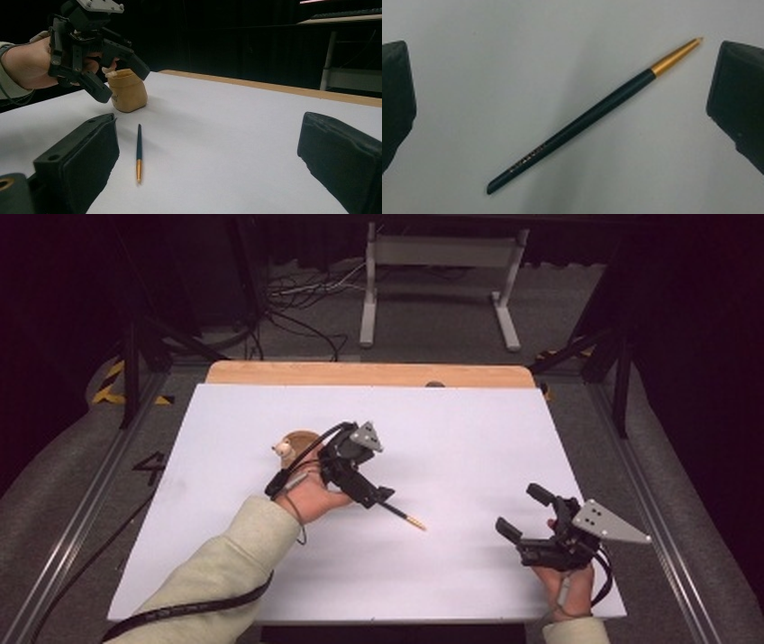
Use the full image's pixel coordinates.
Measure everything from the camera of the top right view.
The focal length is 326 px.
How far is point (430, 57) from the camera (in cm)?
19.6
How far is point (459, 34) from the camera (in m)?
0.20
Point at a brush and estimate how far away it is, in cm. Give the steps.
Pixel: (592, 117)
Endpoints: (487, 188), (701, 38)
Size in pixels = √((701 − 487)² + (188 − 38)²) = 261 px
Actual size ≈ 14.8 cm
Depth = focal length × actual size / size in pixels = 326 × 14.8 / 261 = 18.5 cm
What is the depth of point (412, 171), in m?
0.17
